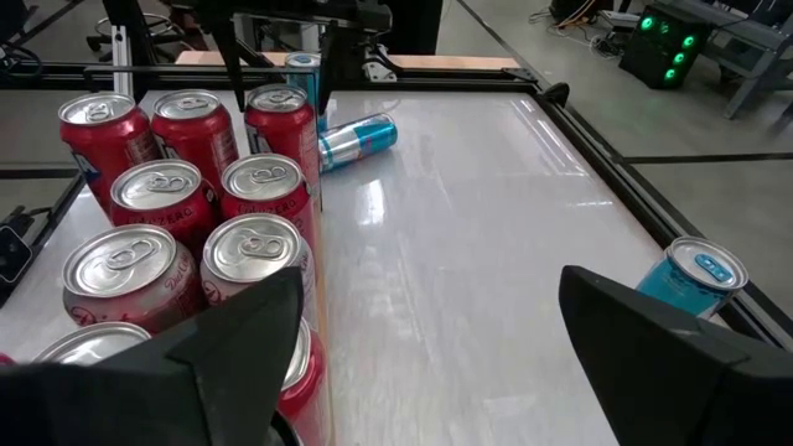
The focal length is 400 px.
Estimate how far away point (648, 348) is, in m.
0.077
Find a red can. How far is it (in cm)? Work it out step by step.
Location: (105, 130)
Endpoints: (77, 164), (148, 123)
Span in the image = sqrt((148 - 77)^2 + (164 - 123)^2) = 82 px
Real span ≈ 6.8 cm
Depth = focal length * real span / span in the image = 400 * 6.8 / 82 = 33.2 cm
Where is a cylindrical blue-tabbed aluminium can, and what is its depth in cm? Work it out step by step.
Location: (364, 136)
Endpoints: (349, 123), (361, 156)
Span in the image = sqrt((361 - 349)^2 + (156 - 123)^2) = 35 px
Real span ≈ 4.7 cm
Depth = focal length * real span / span in the image = 400 * 4.7 / 35 = 53.7 cm
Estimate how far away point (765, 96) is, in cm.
329.6
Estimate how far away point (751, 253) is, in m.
1.872
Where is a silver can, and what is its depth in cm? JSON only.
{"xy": [257, 245], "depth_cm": 22.7}
